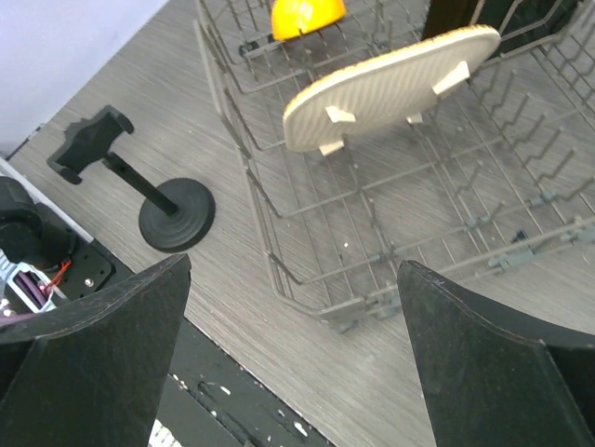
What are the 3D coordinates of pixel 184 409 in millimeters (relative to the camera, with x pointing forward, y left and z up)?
(415, 131, -214)

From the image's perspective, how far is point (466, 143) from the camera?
473 millimetres

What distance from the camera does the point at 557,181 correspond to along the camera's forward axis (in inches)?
17.01

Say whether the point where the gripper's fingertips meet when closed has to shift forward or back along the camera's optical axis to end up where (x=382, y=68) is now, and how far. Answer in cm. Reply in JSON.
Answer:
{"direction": "forward", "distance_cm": 12.4}

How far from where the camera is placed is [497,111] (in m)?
0.481

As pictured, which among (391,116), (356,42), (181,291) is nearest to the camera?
(181,291)

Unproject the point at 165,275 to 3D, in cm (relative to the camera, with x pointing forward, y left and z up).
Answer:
(12.5, 4.6, -1.8)

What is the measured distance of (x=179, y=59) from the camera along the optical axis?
646 mm

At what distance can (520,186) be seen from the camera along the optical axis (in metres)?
0.438

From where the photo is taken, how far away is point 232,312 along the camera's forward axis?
0.451 metres

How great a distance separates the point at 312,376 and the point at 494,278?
23.2 centimetres

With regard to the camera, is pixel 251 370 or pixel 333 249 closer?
pixel 251 370

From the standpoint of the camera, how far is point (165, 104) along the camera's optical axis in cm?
61.0

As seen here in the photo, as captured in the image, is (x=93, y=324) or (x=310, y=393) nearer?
(x=93, y=324)

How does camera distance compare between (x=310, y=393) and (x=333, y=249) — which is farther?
(x=333, y=249)

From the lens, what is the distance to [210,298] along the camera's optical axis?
1.522 feet

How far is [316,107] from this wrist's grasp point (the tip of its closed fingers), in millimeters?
188

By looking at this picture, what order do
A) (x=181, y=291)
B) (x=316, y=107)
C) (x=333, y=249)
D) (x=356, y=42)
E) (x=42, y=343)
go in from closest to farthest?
(x=42, y=343) → (x=181, y=291) → (x=316, y=107) → (x=333, y=249) → (x=356, y=42)

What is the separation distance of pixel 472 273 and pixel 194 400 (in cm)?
35.0

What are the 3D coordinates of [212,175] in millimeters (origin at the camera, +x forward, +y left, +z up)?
(536, 127, 70)

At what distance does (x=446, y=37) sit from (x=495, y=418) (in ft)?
0.896

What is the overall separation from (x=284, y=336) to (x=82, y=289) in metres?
0.291

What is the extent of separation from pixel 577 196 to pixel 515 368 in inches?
17.79

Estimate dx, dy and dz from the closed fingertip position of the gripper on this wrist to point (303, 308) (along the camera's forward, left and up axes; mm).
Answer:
(131, -6, -48)

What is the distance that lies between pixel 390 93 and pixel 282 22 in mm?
270

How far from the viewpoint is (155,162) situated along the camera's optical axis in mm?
566

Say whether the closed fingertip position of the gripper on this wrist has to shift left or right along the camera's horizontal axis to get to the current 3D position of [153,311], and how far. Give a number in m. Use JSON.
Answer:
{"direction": "left", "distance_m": 0.043}
